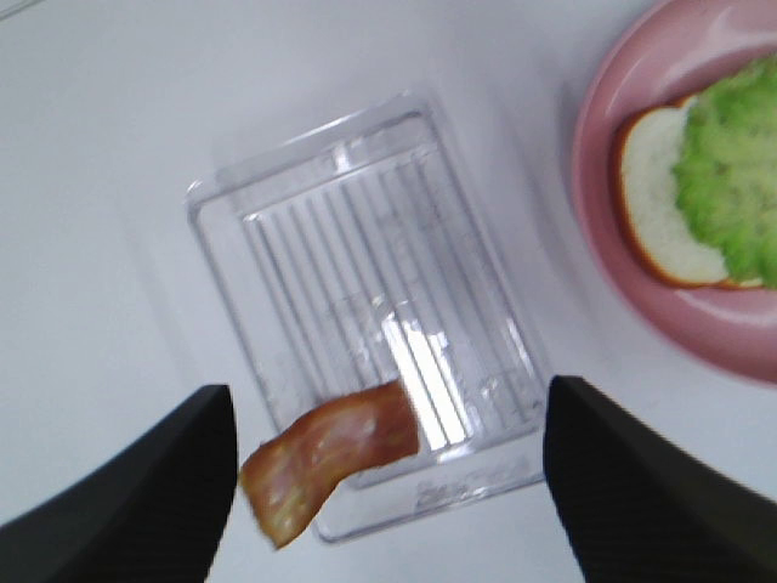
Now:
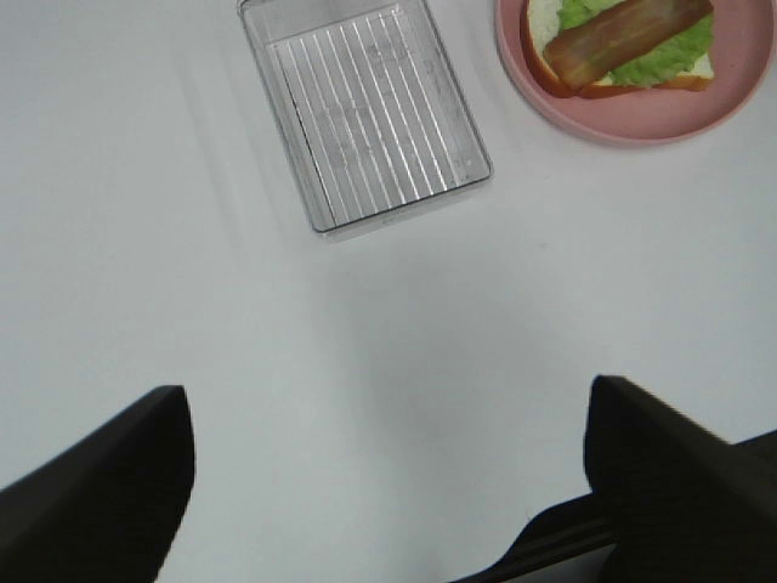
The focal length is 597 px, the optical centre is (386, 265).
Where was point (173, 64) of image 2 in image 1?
[127, 250]
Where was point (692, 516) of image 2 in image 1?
on the gripper
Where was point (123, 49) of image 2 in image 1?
[62, 230]
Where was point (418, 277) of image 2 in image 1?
[467, 546]
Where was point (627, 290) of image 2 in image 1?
out of view
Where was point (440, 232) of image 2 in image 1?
[495, 484]
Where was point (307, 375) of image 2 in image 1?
out of view
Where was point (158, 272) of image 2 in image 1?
hidden
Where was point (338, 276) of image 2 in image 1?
[361, 541]
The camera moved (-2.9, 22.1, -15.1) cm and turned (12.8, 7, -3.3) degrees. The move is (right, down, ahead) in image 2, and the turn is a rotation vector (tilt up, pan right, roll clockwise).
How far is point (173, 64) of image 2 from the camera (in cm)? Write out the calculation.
In image 1: (127, 250)
Lens distortion: small
Corrected for the turn = (127, 250) rotated by (-12.8, -7, 3.3) degrees = (27, 370)
Parallax in y = 370 - 64 = 306 px
Pixels from centre = 370 - 265 = 105 px
Depth = (focal length × move down - pixels from centre × move ahead) / parallax = (597 × 22.1 - 105 × (-15.1)) / 306 = (13193.7 - (-1585.5)) / 306 = 14779.2 / 306 = 48.3 cm
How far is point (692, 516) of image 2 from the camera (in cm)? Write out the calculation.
In image 1: it moves with the camera, so can't triangulate
Depth by eye ≈ 8.5 cm
